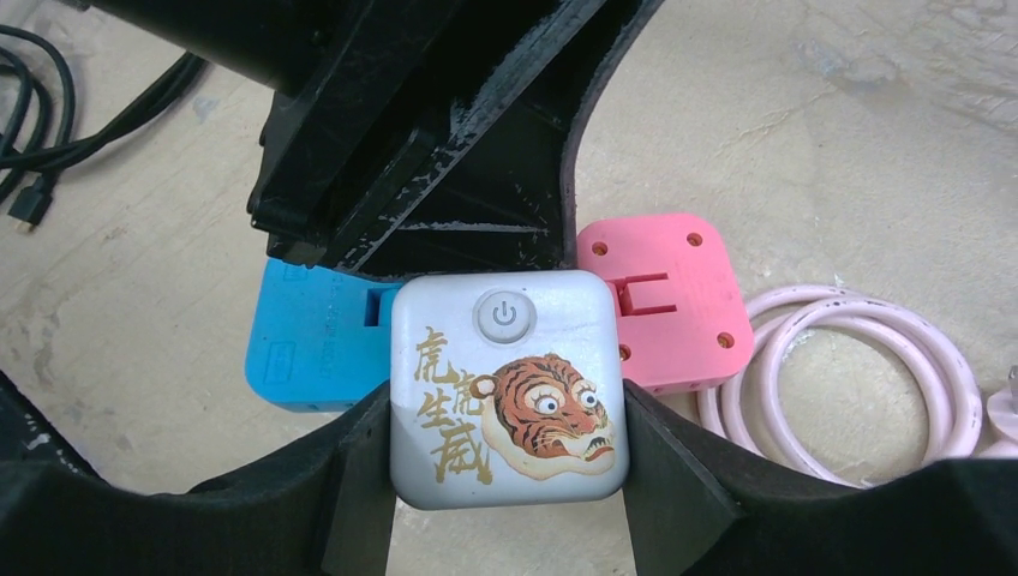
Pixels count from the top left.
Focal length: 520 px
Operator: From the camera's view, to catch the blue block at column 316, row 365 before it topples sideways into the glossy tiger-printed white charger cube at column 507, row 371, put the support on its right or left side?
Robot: Right
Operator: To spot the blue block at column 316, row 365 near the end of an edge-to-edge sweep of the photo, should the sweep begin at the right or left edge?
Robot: Right
